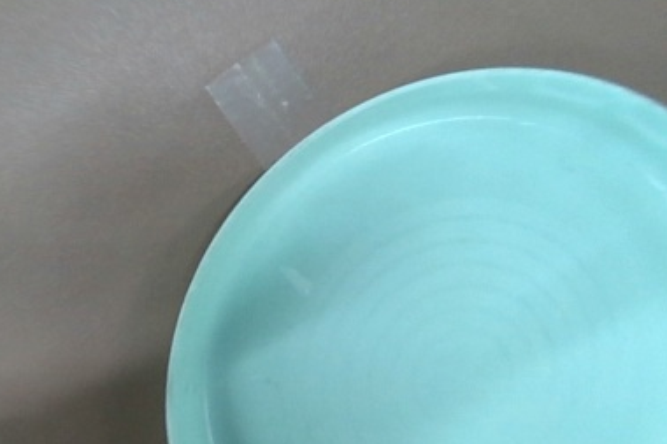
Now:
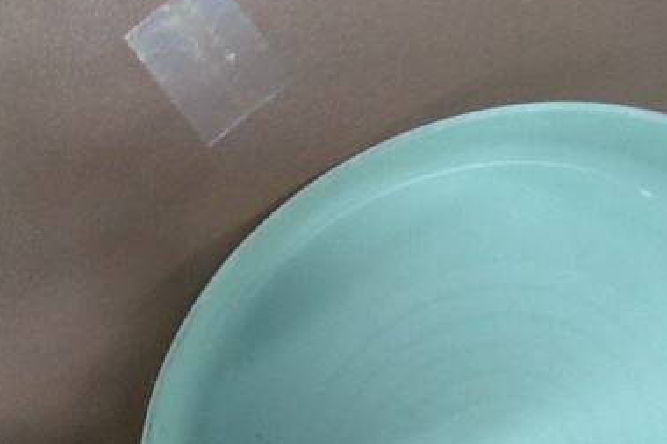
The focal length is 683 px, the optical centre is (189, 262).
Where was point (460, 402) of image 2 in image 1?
[456, 378]
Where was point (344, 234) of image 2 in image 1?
[367, 241]
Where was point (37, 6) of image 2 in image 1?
[142, 62]
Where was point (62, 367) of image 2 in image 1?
[145, 337]
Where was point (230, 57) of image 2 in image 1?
[284, 104]
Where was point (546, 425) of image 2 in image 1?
[525, 399]
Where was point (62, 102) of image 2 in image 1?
[156, 134]
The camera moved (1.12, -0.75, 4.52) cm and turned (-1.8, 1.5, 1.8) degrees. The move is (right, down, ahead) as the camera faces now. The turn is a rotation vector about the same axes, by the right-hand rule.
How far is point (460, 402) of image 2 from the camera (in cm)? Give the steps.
Match in image 1: (456, 378)
Lens distortion: small
Corrected for the turn = (456, 378) rotated by (1.8, -1.5, -1.8) degrees = (438, 347)
Parallax in y = 347 − 402 = -55 px
Pixels from centre = 347 − 262 = 85 px
Depth = (focal length × move down − pixels from centre × move ahead) / parallax = (683 × (-0.75) − 85 × 4.52) / (-55) = (-512.25 − 384.2) / (-55) = -896.45 / (-55) = 16.3 cm
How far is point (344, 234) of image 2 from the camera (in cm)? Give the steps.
Match in image 1: (367, 241)
Lens distortion: small
Corrected for the turn = (367, 241) rotated by (1.8, -1.5, -1.8) degrees = (347, 214)
Parallax in y = 214 − 234 = -20 px
Pixels from centre = 214 − 262 = -48 px
Depth = (focal length × move down − pixels from centre × move ahead) / parallax = (683 × (-0.75) − (-48) × 4.52) / (-20) = (-512.25 − (-216.96)) / (-20) = -295.29 / (-20) = 14.8 cm
